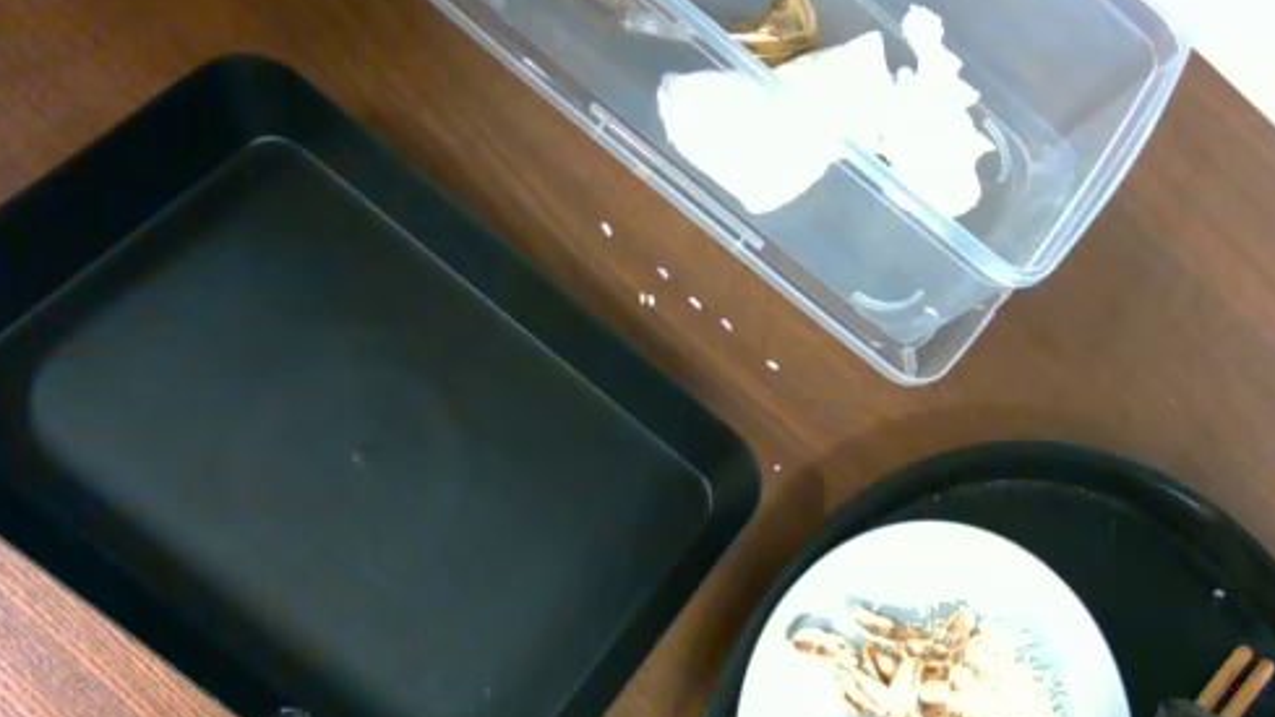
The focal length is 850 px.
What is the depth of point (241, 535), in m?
0.315
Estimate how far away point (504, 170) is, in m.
0.384
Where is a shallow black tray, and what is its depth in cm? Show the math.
Location: (353, 478)
Endpoints: (12, 200), (633, 671)
Apparent size = √((633 − 12)² + (671 − 200)²) = 779 px
Actual size ≈ 27.5 cm
Distance = focal length × actual size ÷ apparent size = 850 × 27.5 ÷ 779 = 30.0 cm
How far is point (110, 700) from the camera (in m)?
0.291
